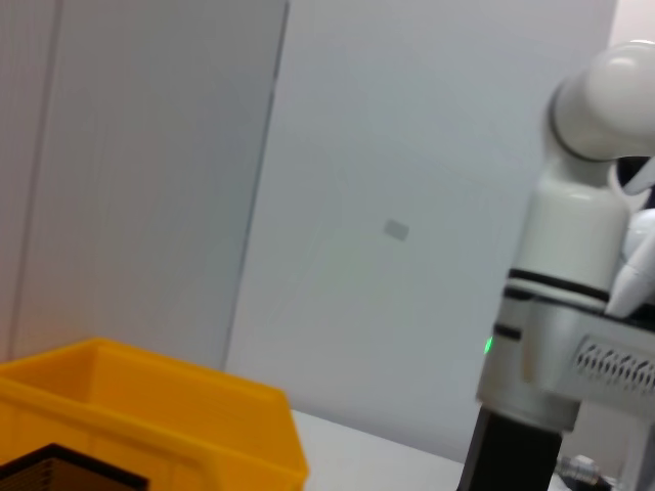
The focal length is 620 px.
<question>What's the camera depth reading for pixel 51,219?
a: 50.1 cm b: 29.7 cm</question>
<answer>a</answer>
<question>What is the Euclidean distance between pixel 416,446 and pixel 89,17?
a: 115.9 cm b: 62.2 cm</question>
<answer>b</answer>
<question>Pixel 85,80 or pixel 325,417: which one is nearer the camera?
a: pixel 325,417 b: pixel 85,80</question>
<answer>b</answer>
